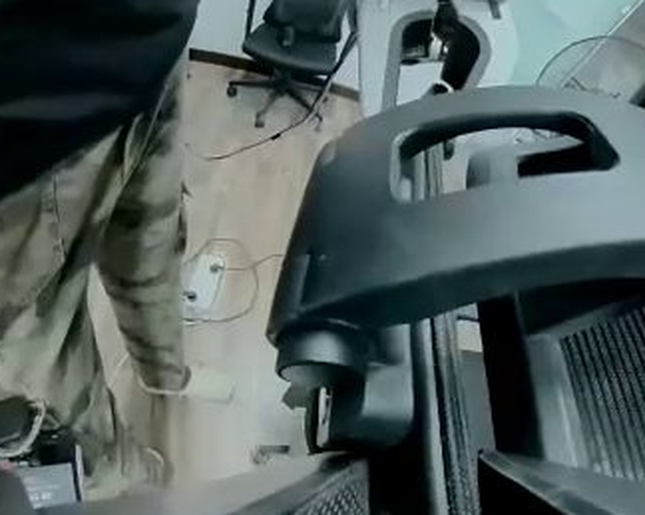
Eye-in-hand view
Q1. Pixel [214, 203] nearer to the lens than pixel [343, 124]?
A1. Yep

Q2. How far from the camera would you say pixel [194, 116] is?
A2. Roughly 1.84 meters.

Q3. How far away does pixel [271, 42] sit from the point where this was shot?
A3. Looks like 1.65 meters.

Q4. distance from camera to pixel [253, 454]?
A4. I'd say 0.91 meters.

